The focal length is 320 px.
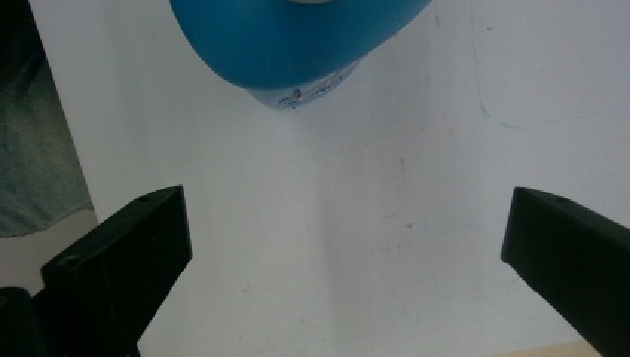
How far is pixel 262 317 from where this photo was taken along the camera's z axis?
0.861 feet

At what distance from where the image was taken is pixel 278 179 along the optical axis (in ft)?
0.793

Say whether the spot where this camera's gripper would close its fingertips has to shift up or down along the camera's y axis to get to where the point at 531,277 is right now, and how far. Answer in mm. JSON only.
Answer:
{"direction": "down", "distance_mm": 20}

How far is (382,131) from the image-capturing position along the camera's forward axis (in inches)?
9.39

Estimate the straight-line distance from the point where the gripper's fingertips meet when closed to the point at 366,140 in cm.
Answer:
13.5

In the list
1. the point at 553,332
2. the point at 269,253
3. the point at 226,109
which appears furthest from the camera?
the point at 553,332

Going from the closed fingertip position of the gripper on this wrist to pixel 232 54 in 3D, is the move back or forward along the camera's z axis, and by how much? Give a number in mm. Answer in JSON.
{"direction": "back", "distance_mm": 43}

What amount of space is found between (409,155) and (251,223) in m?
0.130

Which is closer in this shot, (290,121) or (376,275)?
(290,121)

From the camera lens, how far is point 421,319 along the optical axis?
0.268 metres

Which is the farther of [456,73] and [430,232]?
[430,232]

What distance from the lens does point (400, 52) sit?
22.9cm

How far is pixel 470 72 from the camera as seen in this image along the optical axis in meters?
0.233

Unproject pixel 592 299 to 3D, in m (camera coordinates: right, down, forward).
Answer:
(0.059, 0.026, 0.069)

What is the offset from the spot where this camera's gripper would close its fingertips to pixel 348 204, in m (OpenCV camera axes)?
(0.017, 0.014, 0.135)

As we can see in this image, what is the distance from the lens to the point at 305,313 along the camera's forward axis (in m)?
0.263

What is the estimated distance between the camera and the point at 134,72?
0.224 meters

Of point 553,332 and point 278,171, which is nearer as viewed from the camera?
point 278,171

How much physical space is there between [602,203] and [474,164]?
0.111 meters

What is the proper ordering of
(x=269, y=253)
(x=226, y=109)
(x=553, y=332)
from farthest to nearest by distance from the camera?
(x=553, y=332) > (x=269, y=253) > (x=226, y=109)

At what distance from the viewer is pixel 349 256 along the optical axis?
0.255 meters

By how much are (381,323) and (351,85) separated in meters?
0.193

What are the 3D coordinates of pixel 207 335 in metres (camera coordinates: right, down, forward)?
(-0.088, 0.129, 0.264)

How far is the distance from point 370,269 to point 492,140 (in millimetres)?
136

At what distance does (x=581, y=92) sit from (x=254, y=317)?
0.305m

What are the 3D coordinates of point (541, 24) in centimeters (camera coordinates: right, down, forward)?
(16.2, -11.0, 22.9)

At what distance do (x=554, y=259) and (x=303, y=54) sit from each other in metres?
0.076
